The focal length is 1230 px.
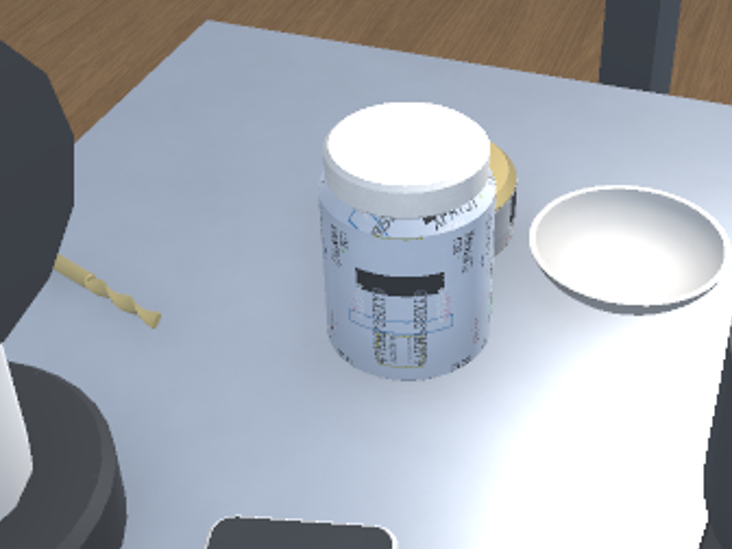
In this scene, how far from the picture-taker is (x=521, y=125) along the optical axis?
666 mm

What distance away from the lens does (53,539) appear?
407mm

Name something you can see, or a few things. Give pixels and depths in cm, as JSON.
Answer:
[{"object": "jar", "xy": [408, 240], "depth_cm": 45.8}, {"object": "bowl", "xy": [630, 249], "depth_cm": 56.9}]

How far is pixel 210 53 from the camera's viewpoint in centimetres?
74.1

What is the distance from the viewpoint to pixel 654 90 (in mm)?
1777

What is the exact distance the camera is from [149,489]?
18.46 inches
